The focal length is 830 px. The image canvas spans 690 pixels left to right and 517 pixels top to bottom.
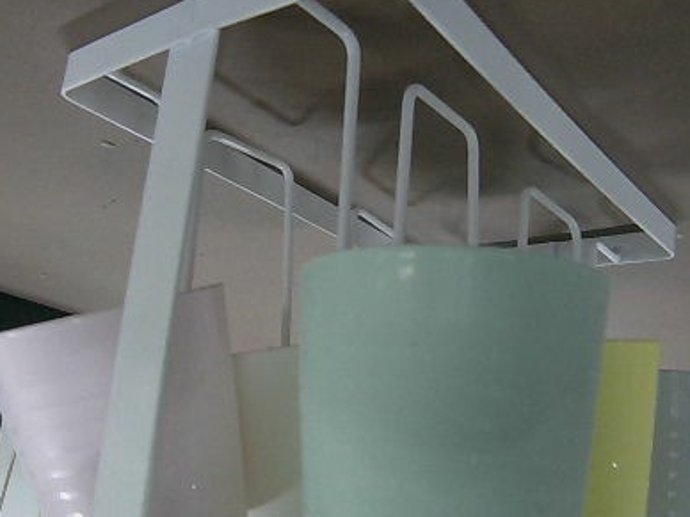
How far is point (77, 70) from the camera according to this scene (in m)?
0.264

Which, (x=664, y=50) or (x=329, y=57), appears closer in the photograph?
(x=664, y=50)

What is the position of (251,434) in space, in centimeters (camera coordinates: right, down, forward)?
(-3.1, 5.9, 27.4)

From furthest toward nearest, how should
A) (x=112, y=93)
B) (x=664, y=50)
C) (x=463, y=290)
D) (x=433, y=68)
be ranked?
1. (x=112, y=93)
2. (x=433, y=68)
3. (x=664, y=50)
4. (x=463, y=290)

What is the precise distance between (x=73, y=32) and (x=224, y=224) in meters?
0.169

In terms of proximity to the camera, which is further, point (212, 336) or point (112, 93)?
point (112, 93)

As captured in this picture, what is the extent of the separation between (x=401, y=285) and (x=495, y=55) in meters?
0.097

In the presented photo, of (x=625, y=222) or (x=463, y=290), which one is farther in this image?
(x=625, y=222)

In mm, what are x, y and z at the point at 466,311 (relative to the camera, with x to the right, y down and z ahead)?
(24, 11, 162)

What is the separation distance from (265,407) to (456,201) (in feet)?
0.448

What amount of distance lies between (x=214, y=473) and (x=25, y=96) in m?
0.158

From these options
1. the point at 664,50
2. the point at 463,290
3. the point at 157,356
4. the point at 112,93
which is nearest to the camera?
the point at 463,290

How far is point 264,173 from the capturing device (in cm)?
33.9

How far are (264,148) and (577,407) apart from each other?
0.189 metres

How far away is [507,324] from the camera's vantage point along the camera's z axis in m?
0.163

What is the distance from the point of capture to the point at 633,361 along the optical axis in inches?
9.10

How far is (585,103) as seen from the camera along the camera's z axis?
0.268 m

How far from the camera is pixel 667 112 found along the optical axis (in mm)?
267

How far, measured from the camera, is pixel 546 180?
0.328 m

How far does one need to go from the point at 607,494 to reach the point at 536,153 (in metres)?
0.132

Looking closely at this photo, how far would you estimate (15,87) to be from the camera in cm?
29.9

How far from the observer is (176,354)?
0.745ft

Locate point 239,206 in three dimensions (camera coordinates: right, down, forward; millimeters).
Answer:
(-50, -24, 390)
